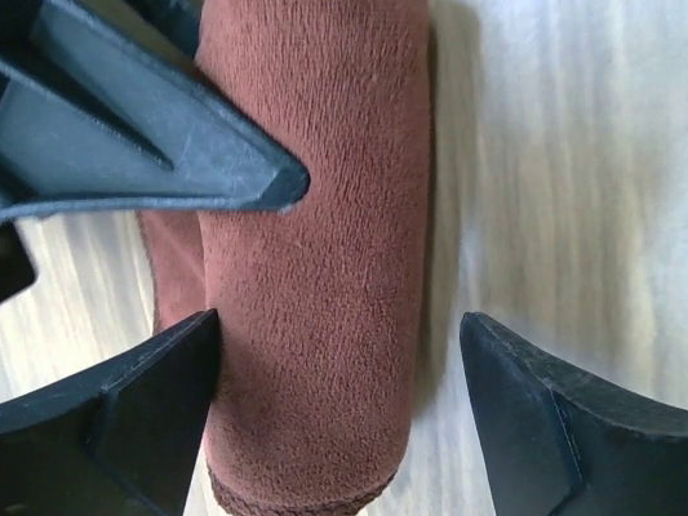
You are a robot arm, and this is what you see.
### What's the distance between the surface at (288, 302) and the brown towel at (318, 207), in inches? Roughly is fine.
1

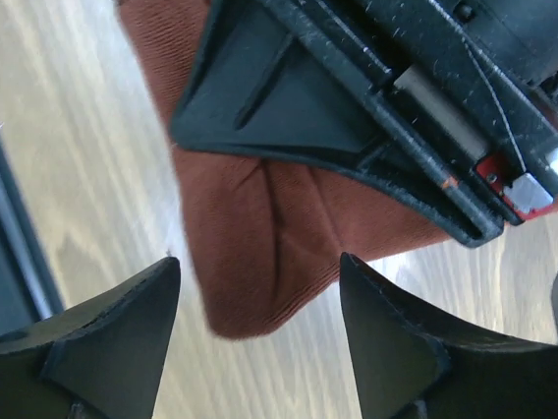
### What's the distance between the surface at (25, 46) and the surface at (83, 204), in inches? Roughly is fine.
3

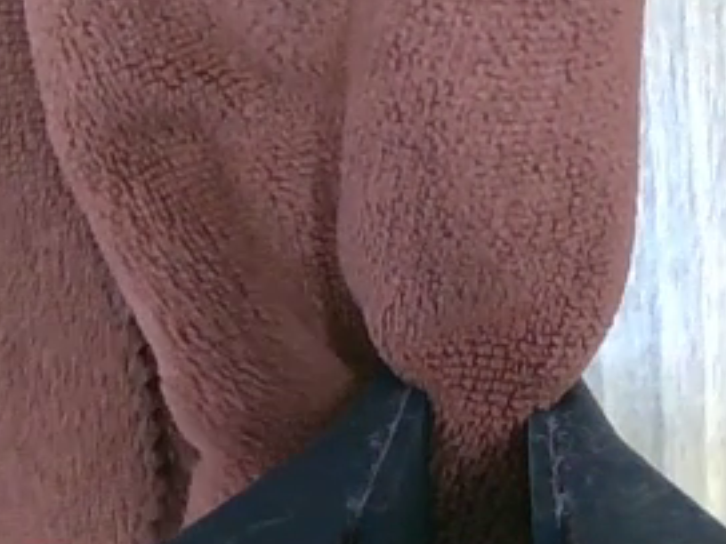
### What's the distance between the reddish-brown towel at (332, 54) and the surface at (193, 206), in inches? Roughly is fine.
1

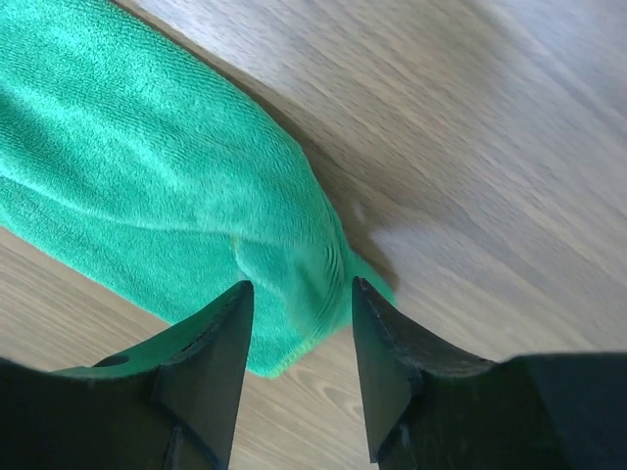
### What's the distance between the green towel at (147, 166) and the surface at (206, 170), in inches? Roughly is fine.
1

